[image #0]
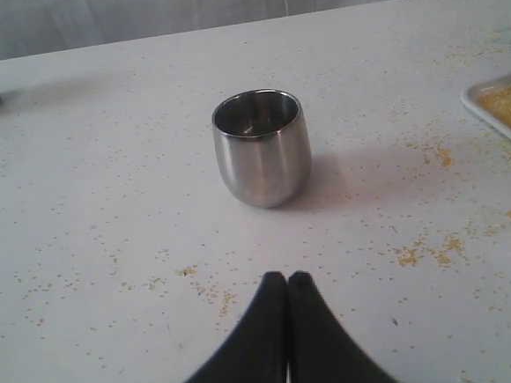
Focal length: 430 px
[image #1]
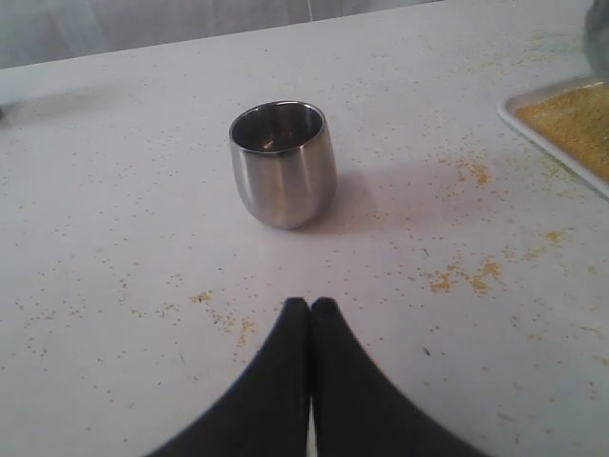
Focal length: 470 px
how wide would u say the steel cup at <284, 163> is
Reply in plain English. It's about 7.2 centimetres across.
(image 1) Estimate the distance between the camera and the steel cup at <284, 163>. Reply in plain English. Approximately 30.5 centimetres.
